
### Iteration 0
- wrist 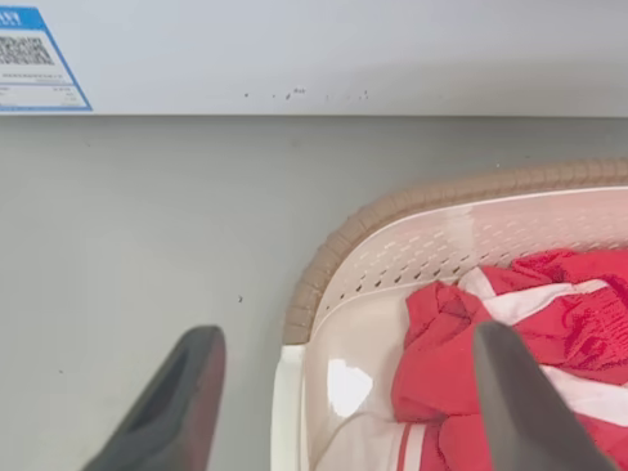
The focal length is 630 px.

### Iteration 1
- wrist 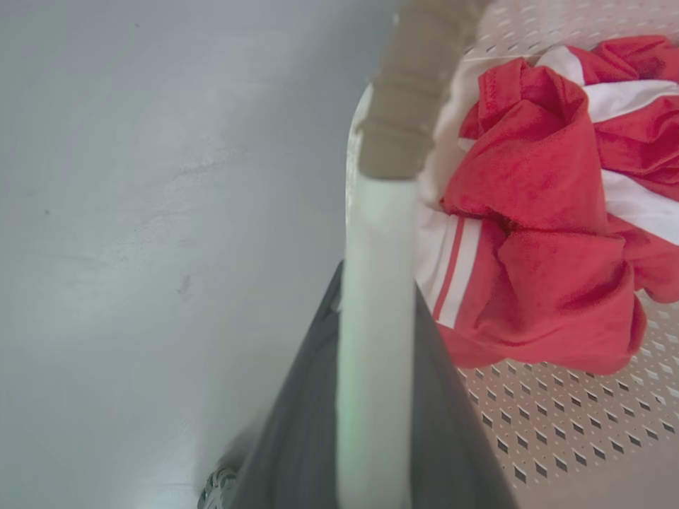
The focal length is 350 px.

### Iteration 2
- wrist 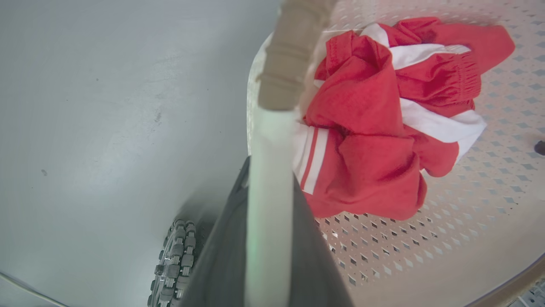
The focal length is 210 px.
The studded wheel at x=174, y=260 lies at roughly 13.3in from the camera.
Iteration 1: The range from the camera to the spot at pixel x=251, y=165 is 10.7in.
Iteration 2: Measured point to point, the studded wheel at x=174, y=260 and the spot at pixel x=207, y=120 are 9.9in apart.
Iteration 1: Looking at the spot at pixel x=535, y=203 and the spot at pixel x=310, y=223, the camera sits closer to the spot at pixel x=535, y=203.
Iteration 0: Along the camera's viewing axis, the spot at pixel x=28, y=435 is 12.9in out.
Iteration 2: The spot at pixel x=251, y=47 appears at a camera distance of 15.0in.
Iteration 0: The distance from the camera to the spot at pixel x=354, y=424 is 14.5in.
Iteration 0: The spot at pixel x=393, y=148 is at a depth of 16.5in.
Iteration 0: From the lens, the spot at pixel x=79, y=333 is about 13.2in away.
